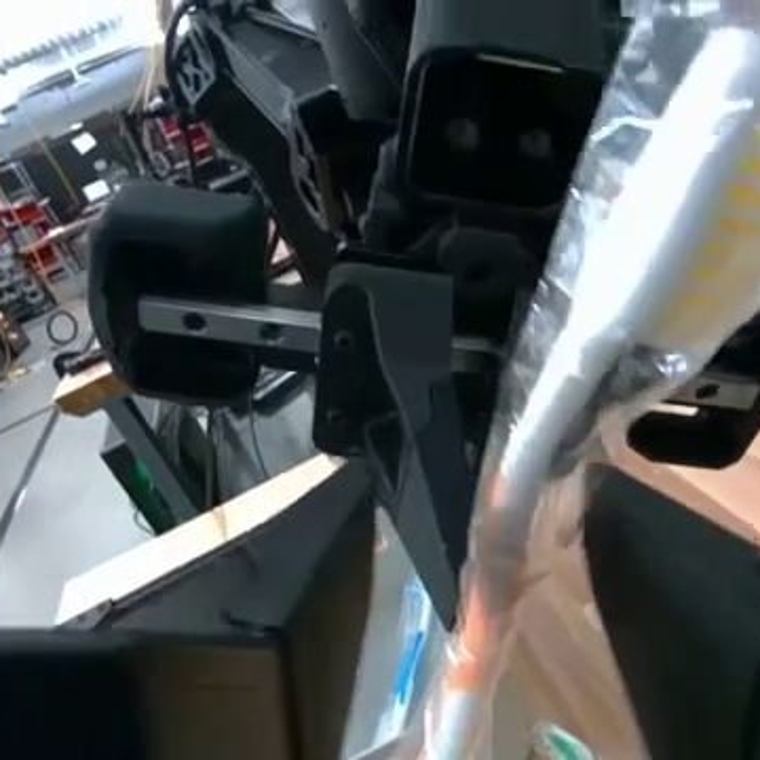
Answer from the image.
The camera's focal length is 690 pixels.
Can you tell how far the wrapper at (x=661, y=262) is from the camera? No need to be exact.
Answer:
Approx. 0.08 m.
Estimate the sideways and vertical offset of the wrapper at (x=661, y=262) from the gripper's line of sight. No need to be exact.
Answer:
Right 0.02 m; up 0.04 m.
